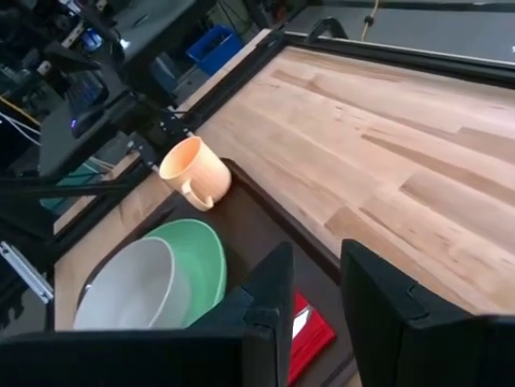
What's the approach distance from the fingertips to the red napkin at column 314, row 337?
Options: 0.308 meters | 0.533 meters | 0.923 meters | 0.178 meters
0.178 meters

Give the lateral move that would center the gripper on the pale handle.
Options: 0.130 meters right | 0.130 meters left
0.130 meters left

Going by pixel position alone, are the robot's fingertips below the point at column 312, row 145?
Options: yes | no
yes

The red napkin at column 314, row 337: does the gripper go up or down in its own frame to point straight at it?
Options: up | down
down

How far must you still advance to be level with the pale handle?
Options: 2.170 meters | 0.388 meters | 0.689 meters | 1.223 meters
0.388 meters

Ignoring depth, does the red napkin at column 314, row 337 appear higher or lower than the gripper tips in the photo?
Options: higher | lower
lower

